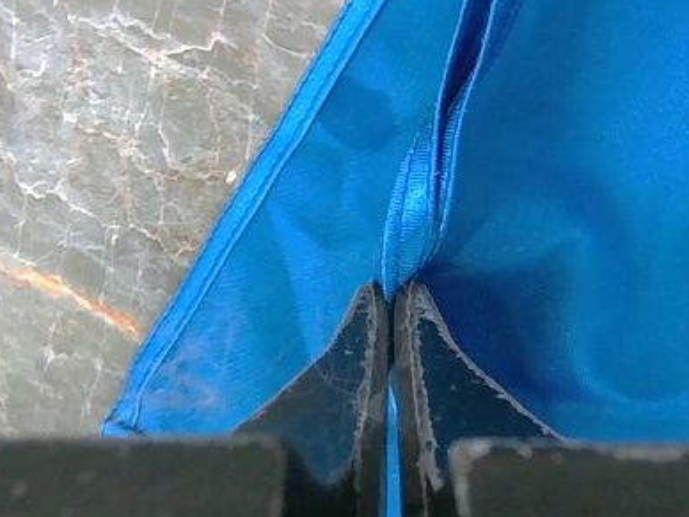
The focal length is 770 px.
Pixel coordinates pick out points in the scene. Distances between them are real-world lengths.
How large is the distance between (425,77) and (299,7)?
0.04 m

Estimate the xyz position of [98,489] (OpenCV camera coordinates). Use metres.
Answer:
(-0.011, 0.010, 0.035)

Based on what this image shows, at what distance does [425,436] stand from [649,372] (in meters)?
0.12

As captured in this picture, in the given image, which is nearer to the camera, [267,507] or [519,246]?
[267,507]

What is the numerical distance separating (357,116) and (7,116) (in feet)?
0.42

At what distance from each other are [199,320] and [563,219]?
4.52 inches

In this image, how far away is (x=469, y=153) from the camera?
0.603 ft

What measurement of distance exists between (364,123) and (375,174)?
0.045 feet

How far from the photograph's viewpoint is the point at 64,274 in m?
0.26

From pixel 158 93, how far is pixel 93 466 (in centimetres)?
20.6

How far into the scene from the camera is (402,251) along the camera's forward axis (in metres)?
0.20

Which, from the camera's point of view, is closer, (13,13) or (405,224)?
(405,224)

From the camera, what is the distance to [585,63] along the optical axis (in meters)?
0.17

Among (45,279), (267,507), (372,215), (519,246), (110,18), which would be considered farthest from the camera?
(45,279)

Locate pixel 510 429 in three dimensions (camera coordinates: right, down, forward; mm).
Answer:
(17, 18, 79)

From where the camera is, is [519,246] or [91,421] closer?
[519,246]

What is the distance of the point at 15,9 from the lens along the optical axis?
0.811ft

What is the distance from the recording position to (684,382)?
0.18 metres

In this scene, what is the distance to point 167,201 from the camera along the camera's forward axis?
235 millimetres

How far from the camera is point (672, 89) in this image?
162 millimetres

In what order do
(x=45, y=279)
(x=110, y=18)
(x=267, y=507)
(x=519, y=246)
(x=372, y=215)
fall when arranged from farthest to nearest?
(x=45, y=279) > (x=110, y=18) > (x=372, y=215) > (x=519, y=246) > (x=267, y=507)

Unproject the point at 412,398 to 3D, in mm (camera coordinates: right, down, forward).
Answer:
(8, 16, 91)

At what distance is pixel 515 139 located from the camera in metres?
0.18
